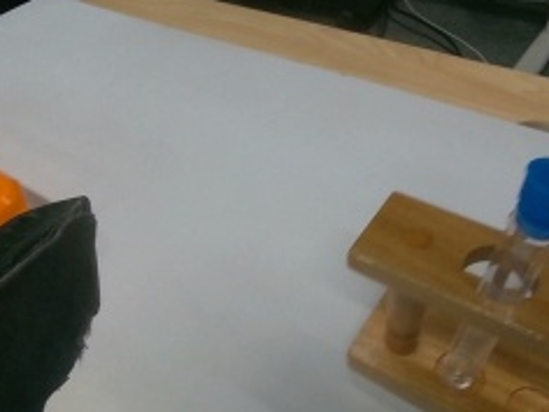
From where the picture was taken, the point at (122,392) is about 9.4 inches away.
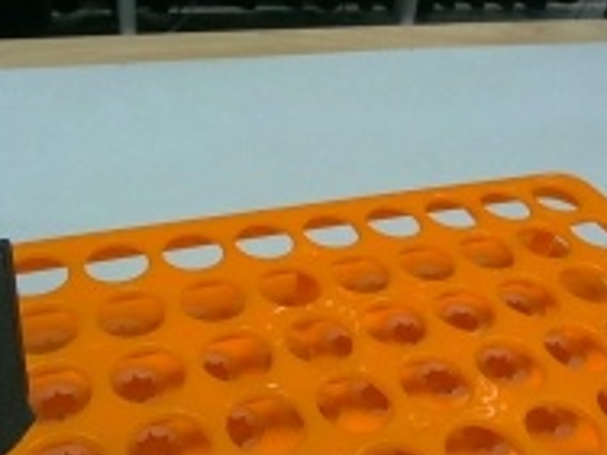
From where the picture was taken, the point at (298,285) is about 8.2 inches away.
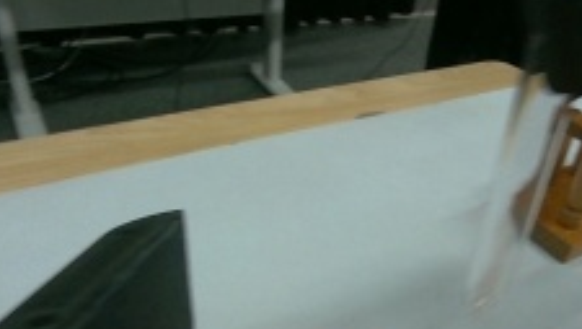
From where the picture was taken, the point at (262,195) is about 14.8 inches away.
